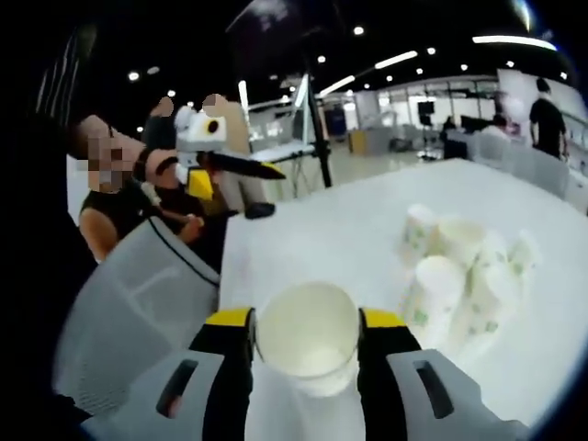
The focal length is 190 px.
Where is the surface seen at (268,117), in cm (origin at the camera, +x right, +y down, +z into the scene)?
(-99.6, -301.6, 482.3)

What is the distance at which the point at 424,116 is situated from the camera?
334.4 cm

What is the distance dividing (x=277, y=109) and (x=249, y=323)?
5708mm

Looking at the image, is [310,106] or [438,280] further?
[310,106]

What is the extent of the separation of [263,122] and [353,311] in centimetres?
572.6

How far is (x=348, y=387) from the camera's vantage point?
0.448ft

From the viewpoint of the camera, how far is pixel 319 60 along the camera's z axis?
330.3 centimetres

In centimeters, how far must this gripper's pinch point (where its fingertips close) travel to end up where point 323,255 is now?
21.7

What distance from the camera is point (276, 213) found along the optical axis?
0.558m

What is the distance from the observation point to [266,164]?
0.321 meters

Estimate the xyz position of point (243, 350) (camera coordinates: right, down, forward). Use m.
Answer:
(-0.026, 0.054, 0.067)

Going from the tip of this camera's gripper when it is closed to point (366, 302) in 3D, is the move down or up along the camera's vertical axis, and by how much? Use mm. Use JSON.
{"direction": "down", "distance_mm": 48}

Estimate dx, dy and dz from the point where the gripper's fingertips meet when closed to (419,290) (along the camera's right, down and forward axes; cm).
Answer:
(9.1, 0.4, 1.6)

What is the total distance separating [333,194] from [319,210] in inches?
4.79

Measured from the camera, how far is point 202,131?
0.249 meters

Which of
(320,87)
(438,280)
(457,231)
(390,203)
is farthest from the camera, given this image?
(320,87)

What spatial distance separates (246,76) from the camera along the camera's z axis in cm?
348.0

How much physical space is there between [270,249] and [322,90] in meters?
5.606

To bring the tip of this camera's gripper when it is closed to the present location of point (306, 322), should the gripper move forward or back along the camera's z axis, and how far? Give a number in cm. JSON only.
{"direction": "back", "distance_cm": 3.0}

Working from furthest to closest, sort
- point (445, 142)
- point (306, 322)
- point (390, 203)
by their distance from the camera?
1. point (445, 142)
2. point (390, 203)
3. point (306, 322)

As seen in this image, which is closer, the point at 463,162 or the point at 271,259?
the point at 271,259

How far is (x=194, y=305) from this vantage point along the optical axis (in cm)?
25.0

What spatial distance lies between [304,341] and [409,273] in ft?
0.768

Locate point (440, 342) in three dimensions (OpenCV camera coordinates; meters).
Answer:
(0.152, 0.132, 0.147)

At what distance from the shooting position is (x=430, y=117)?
3262 millimetres

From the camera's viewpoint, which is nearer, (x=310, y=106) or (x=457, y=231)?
(x=457, y=231)

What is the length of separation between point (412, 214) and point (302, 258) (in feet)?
0.660
